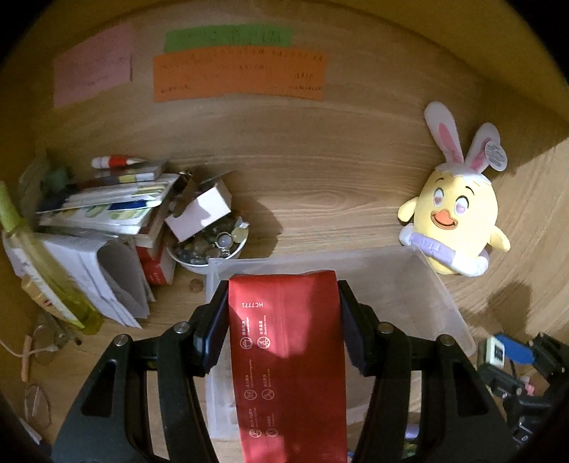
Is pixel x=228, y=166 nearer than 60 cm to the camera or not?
yes
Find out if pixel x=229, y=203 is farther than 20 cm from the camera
yes
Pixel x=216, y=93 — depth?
It's about 21.0 cm away.
